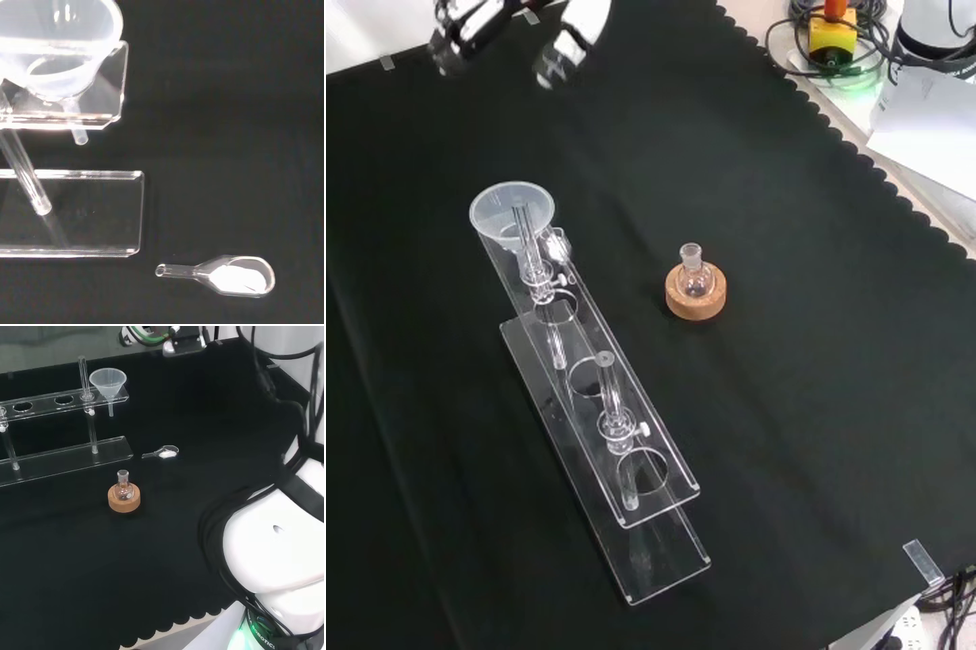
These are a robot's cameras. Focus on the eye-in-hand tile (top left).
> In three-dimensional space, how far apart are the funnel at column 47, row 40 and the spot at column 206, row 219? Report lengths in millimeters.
~231 millimeters
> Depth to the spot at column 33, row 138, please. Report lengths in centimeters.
It's roughly 48.8 centimeters from the lens.
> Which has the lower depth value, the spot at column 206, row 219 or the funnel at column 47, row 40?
The funnel at column 47, row 40 is in front.
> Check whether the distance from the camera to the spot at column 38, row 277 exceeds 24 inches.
no
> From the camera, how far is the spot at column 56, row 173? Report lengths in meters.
Roughly 0.457 meters.
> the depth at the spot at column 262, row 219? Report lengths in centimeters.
Estimated at 41.7 centimeters.
